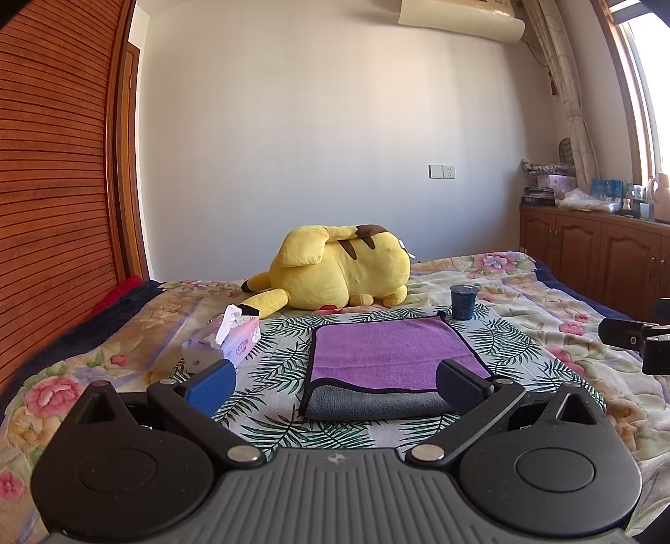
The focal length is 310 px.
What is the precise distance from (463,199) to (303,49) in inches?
54.31

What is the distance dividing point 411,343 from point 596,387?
35.8 centimetres

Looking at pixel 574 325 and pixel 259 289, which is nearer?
pixel 574 325

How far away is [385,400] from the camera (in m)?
0.378

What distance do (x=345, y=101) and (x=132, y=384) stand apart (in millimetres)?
1761

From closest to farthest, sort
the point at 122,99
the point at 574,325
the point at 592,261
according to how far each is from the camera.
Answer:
the point at 574,325, the point at 122,99, the point at 592,261

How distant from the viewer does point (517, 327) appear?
2.117 ft

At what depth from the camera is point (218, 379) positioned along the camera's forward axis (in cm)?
11.9

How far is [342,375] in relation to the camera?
1.539ft

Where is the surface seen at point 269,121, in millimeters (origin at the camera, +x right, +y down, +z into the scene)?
(-406, -985, 1605)

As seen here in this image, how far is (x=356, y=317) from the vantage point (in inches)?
28.02

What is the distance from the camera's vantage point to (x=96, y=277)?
70.8 cm

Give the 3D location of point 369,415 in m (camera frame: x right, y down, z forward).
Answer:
(0.039, 0.155, 0.362)

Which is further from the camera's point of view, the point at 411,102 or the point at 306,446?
the point at 411,102

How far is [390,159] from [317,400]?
5.409ft

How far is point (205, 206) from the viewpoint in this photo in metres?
1.730

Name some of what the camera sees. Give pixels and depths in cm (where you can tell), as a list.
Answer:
- towel (389, 353): 52.7 cm
- dark blue cup (464, 303): 64.1 cm
- palm-leaf cloth (277, 365): 51.6 cm
- tissue box (228, 340): 49.0 cm
- yellow plush toy (338, 267): 82.1 cm
- slatted headboard (55, 168)

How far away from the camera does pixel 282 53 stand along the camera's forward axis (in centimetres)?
147.4
